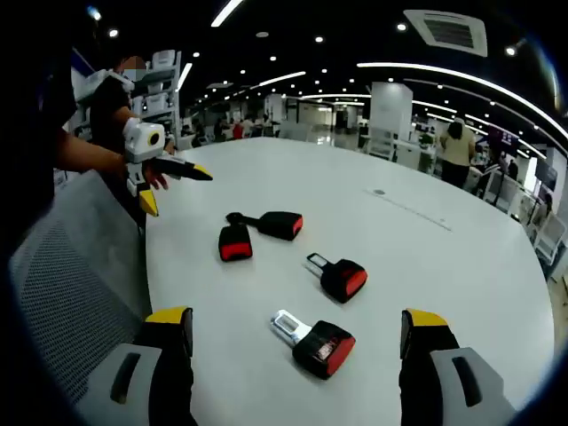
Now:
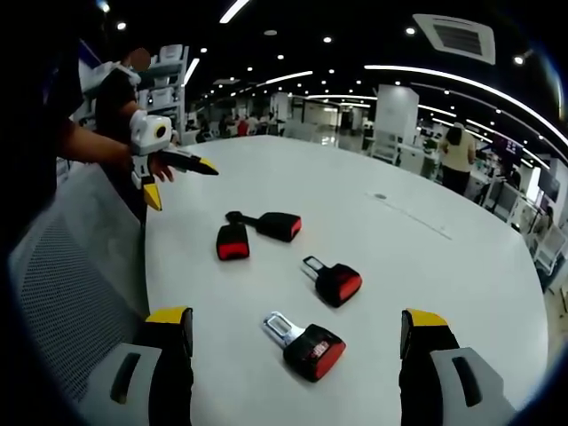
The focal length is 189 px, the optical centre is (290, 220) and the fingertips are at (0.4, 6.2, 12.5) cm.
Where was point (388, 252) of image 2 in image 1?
[390, 246]
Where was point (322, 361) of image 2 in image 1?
[332, 358]
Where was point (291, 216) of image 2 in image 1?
[292, 215]
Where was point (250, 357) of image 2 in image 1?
[258, 357]
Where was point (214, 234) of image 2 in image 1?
[215, 236]
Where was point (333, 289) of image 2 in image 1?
[339, 285]
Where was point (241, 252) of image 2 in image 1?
[244, 252]
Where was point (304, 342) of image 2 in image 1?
[313, 339]
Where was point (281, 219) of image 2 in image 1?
[282, 218]
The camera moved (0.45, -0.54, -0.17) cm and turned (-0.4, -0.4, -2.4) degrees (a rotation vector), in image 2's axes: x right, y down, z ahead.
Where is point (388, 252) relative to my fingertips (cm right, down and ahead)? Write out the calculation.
Match in image 1: (390, 246)
Lens distortion: too large to triangulate
Depth by eye ~ 31.4 cm
Right of the camera ~ 18.2 cm
Down from the camera ~ 5.9 cm
Offset = (right, down, depth) - fingertips = (18.2, 5.9, 31.4) - (0.4, 6.2, 12.5) = (17.8, -0.3, 18.9) cm
Between the fingers? no
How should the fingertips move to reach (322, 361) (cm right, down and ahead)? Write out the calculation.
Match in image 1: (332, 358)
Lens distortion: too large to triangulate
Depth by eye ~ 13.6 cm
Right of the camera ~ 3.0 cm
Down from the camera ~ 12.9 cm
Offset = (right, down, depth) - fingertips = (3.0, 12.9, 13.6) - (0.4, 6.2, 12.5) = (2.6, 6.7, 1.1) cm
Between the fingers? no
